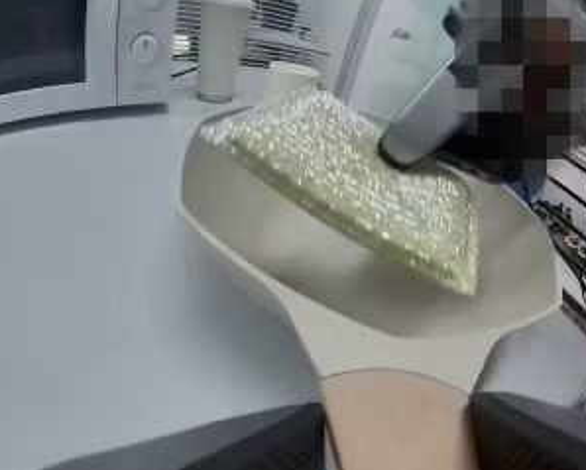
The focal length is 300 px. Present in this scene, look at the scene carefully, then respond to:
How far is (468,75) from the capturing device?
12.3 centimetres

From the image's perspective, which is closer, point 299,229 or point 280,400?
point 280,400

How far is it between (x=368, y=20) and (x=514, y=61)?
1534mm

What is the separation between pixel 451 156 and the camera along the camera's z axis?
15.7cm

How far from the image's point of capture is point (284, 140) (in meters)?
0.145

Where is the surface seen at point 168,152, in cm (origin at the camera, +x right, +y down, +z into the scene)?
(-15.9, -10.2, 37.8)

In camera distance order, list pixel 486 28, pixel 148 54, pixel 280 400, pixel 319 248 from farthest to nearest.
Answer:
1. pixel 148 54
2. pixel 319 248
3. pixel 280 400
4. pixel 486 28

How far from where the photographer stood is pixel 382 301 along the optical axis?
0.787 ft

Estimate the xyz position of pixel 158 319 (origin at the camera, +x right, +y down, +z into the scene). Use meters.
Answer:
(-0.094, 0.056, 0.203)

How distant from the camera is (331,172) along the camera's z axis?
0.140 metres

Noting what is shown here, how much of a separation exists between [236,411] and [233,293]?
88mm

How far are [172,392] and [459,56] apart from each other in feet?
0.802

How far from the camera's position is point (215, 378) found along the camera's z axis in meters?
0.177

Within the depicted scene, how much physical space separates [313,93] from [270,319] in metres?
0.153

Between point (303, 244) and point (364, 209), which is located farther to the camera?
point (303, 244)

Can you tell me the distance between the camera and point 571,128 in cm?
11.8

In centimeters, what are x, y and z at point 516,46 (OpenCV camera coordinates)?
(10.8, -10.5, 11.2)

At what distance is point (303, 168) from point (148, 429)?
0.162 metres

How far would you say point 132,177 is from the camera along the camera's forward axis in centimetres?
32.4

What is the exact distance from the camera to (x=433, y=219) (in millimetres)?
137

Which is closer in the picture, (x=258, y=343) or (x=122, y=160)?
(x=258, y=343)

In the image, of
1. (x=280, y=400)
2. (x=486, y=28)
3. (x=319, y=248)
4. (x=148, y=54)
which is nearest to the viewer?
(x=486, y=28)

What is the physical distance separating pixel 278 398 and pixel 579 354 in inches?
12.29
